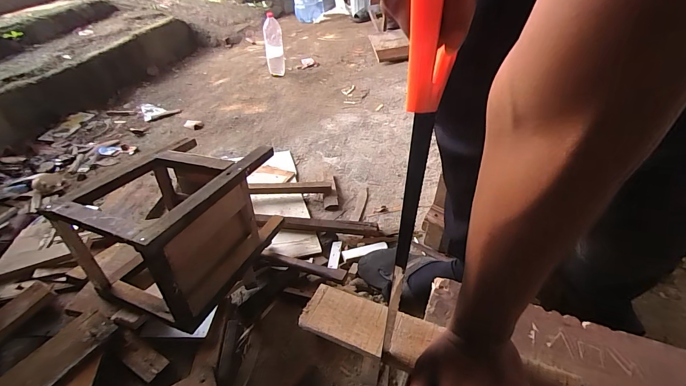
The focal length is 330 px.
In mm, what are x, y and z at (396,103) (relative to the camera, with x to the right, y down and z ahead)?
(236, -397, 1491)

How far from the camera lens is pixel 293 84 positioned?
5.811 feet

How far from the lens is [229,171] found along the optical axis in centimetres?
61.8

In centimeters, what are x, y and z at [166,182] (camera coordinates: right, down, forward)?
(-39.1, -2.4, 71.6)

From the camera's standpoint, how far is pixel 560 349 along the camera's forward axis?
376 mm

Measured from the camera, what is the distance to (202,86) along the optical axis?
1.844m

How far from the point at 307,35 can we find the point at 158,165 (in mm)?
2078

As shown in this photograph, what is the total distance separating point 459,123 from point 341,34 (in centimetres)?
216.1

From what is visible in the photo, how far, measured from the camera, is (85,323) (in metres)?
0.580

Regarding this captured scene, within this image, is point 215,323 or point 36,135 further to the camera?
point 36,135

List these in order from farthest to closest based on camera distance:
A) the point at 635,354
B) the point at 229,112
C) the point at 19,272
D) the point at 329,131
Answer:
the point at 229,112
the point at 329,131
the point at 19,272
the point at 635,354

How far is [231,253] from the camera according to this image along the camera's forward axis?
2.117 ft

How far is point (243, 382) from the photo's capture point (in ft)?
1.834

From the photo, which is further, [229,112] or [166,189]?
[229,112]

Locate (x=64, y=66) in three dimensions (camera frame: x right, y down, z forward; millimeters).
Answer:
(-1394, -634, 1604)

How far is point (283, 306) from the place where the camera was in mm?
679

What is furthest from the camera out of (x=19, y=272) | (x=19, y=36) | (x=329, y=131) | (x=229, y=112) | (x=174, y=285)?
(x=19, y=36)

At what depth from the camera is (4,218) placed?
3.017 feet

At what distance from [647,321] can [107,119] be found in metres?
2.009

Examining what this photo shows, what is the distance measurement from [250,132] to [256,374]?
102.7cm

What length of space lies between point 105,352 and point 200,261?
0.769ft

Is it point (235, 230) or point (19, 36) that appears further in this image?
point (19, 36)

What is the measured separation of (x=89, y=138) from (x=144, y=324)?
1219 millimetres
